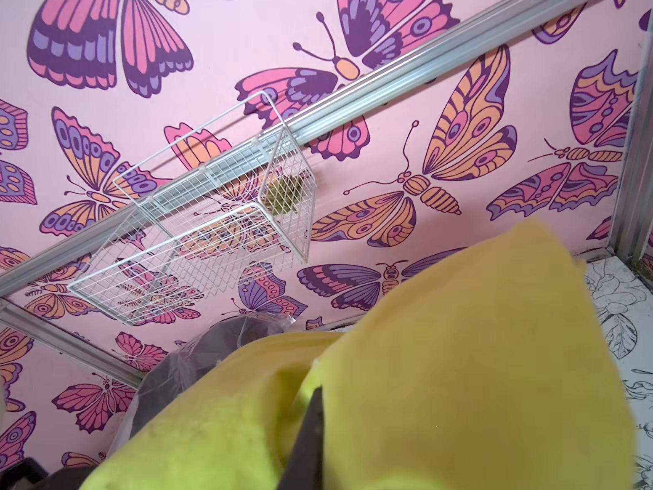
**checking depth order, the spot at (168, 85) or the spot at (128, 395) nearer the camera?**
the spot at (168, 85)

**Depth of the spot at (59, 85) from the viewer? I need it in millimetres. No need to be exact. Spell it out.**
three hundred eighty-two millimetres

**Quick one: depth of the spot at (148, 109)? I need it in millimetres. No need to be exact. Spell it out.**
three hundred ninety-four millimetres

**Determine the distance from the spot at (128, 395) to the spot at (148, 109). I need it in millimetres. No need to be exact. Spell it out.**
eight hundred nine millimetres

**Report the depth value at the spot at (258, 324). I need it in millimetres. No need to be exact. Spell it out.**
six hundred forty-nine millimetres

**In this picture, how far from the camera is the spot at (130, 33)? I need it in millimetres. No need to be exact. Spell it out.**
three hundred forty millimetres

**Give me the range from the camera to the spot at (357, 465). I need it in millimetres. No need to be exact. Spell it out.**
sixty-six millimetres

